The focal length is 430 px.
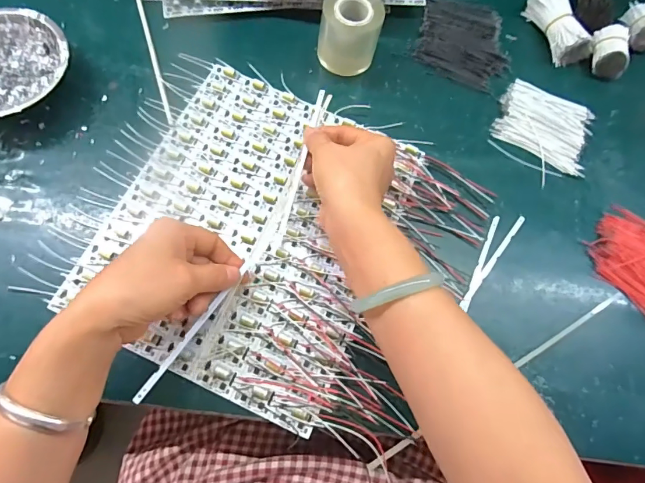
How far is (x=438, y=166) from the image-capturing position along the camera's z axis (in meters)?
0.439

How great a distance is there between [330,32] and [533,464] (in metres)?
0.396

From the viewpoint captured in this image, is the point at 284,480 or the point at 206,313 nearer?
the point at 206,313

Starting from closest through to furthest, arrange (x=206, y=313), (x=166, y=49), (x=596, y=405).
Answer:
(x=206, y=313) < (x=596, y=405) < (x=166, y=49)

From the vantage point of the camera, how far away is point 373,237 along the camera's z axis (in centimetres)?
30.0

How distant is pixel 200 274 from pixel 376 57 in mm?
326

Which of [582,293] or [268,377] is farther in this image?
[582,293]

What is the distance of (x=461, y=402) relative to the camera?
0.853 ft

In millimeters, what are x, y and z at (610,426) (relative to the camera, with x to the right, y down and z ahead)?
(238, 153, 368)

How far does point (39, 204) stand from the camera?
0.389m

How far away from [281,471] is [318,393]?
10.1 centimetres

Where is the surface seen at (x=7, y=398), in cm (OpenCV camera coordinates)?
(-19.4, 9.7, 26.2)

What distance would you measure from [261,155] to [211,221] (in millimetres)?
85

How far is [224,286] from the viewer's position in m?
0.335

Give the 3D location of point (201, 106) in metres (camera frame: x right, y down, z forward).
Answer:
(-0.126, -0.140, 0.433)

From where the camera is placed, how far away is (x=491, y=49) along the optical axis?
0.489 meters

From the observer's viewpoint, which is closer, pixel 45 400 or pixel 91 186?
pixel 45 400

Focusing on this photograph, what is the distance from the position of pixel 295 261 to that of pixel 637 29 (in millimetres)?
478

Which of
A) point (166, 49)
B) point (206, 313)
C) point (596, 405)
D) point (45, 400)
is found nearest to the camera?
point (45, 400)

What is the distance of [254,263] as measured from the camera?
1.272 ft

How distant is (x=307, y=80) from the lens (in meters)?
0.458

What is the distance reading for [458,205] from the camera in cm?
42.3

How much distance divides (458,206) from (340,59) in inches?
7.85
